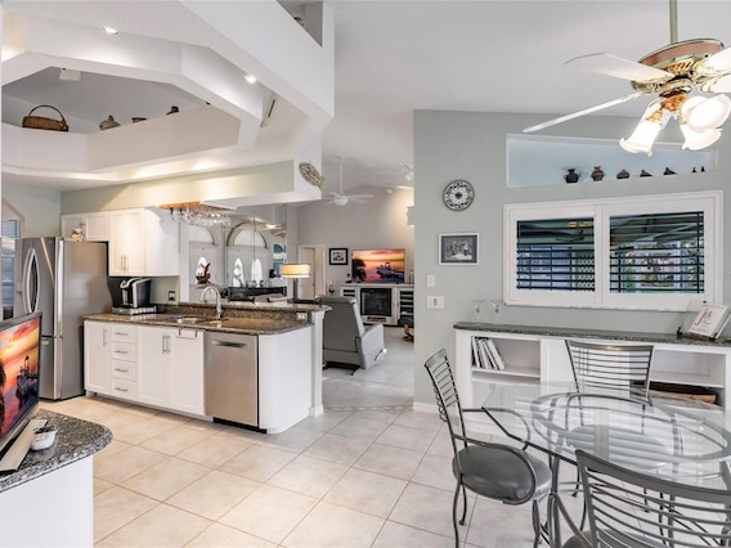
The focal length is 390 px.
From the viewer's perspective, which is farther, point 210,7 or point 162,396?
point 162,396

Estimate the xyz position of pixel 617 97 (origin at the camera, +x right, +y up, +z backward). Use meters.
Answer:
(1.97, 1.39, -3.12)

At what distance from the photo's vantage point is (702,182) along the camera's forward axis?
3.13 m

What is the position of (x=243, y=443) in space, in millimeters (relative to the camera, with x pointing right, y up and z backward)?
(-996, -1379, -3161)

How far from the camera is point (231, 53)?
178 centimetres

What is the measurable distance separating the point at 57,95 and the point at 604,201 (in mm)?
5565

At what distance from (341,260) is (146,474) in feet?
25.1

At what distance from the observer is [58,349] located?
4.02 meters

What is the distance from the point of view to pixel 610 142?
3471 mm

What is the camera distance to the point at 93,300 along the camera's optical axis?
14.2 ft

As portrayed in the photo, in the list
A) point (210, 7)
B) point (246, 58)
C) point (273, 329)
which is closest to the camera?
point (210, 7)

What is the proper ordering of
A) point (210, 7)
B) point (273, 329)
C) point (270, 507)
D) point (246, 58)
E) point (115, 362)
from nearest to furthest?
point (210, 7) → point (246, 58) → point (270, 507) → point (273, 329) → point (115, 362)

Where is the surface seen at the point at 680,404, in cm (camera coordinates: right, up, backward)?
(180, -75, -228)

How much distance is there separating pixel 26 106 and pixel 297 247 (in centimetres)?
653

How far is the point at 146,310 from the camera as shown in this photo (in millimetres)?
4405

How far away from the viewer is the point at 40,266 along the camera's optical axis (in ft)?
13.1

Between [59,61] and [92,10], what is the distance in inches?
28.4

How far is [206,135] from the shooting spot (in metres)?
3.28

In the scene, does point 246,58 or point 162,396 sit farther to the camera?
point 162,396

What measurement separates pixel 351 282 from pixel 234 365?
6495 mm

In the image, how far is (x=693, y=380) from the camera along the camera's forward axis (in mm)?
3035

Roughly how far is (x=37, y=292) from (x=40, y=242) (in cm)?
53

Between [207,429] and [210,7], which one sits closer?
[210,7]
